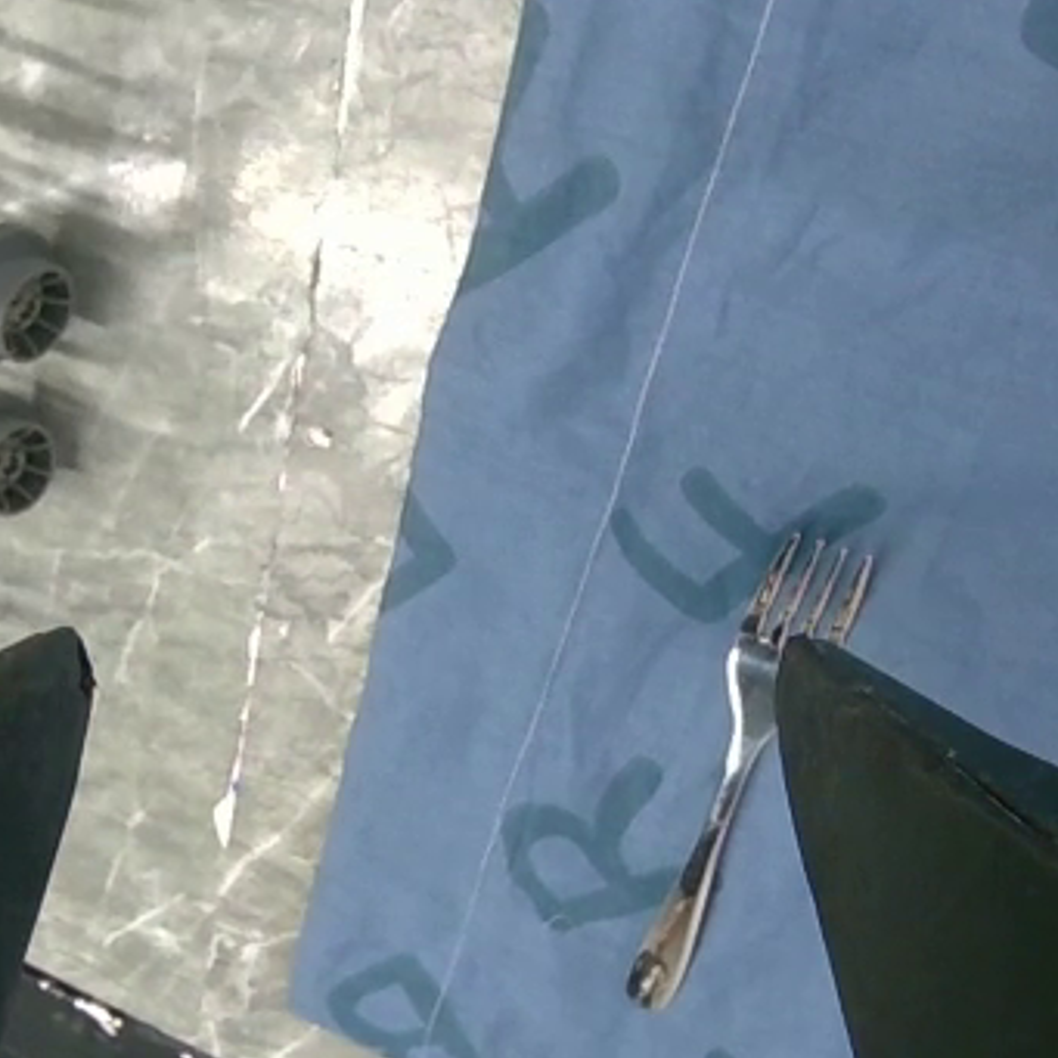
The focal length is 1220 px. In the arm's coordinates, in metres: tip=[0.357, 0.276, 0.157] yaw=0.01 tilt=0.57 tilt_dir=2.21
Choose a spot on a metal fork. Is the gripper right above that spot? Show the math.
Metal fork: pixel (746, 758)
Spot straight below the gripper: (670, 365)
Gap right in the image ≈ 0.024 m
Gap up in the image ≈ -0.099 m
Image right, in the arm's axes = (cos(yaw), sin(yaw)) = (cos(0.01), sin(0.01)) = (1.000, 0.010)
Image up, in the arm's axes = (-sin(yaw), cos(yaw)) = (-0.010, 1.000)
Move = gap right · image right + gap up · image up = 0.024 · (1.000, 0.010) + (-0.099) · (-0.010, 1.000) = (0.025, -0.099) m
Target = tip + move = (0.357, 0.276) + (0.025, -0.099) = (0.382, 0.177) m
Distance to move = √(0.025² + (-0.099)²) = 0.102 m
Lined up (within 0.02 m)? 0.102 ≥ 0.02, so no
